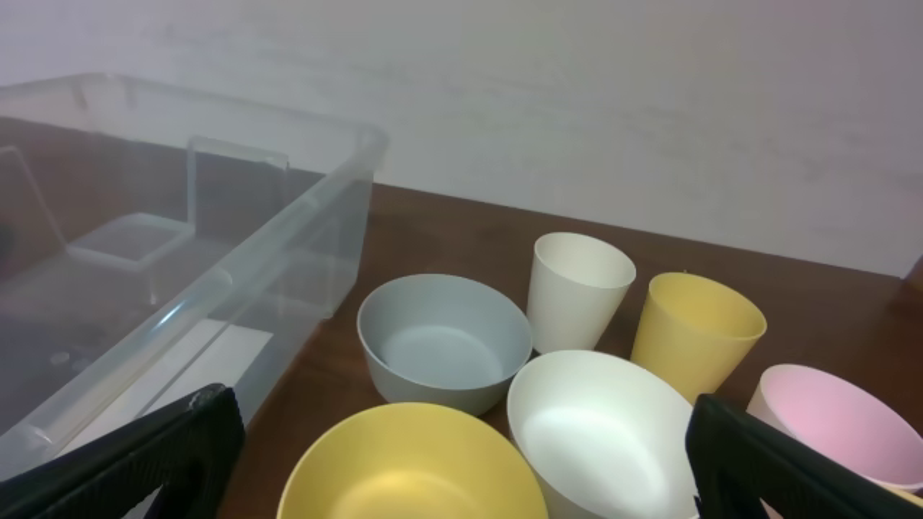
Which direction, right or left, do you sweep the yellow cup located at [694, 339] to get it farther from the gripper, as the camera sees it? Right.
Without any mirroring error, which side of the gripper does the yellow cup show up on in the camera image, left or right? Right.
